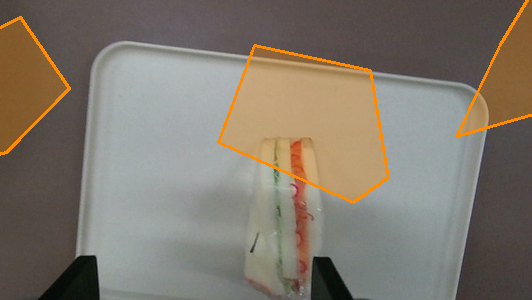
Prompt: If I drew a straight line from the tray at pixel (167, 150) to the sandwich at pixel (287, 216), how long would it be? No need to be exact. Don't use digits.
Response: Thirteen centimetres

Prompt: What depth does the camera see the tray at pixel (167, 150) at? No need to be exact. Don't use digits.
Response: Thirty-six centimetres

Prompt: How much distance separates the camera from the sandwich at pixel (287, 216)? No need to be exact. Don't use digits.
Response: Thirty-one centimetres

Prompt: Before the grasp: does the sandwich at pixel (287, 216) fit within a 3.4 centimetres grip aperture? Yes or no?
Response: No

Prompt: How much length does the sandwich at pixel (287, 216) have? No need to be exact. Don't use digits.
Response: Fourteen centimetres

